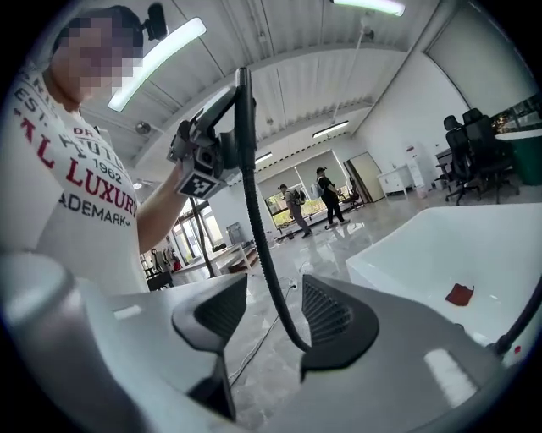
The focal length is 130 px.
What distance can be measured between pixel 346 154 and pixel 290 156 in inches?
82.77

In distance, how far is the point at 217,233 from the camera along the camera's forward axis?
524.5 cm

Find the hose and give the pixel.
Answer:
[255,211]

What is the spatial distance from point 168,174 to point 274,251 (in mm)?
3323

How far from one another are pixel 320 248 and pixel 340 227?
1058 millimetres

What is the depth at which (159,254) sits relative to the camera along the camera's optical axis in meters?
4.872

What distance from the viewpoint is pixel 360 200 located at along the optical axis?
4099 mm

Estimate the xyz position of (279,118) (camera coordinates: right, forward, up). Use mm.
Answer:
(97, 2385, 2011)

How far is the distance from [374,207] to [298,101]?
335.1 centimetres

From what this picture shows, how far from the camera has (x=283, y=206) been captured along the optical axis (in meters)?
4.734

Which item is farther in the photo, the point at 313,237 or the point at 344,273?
the point at 313,237

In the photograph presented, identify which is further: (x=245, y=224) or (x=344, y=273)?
(x=245, y=224)

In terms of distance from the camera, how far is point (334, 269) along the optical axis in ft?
4.831

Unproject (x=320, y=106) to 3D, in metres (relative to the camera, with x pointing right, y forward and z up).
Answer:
(1.042, 2.361, 2.435)

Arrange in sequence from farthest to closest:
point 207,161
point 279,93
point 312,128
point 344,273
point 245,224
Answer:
point 245,224 → point 312,128 → point 279,93 → point 344,273 → point 207,161

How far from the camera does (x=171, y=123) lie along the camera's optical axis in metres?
1.238

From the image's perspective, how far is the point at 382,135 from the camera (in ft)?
9.040

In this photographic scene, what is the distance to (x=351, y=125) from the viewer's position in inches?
136.18
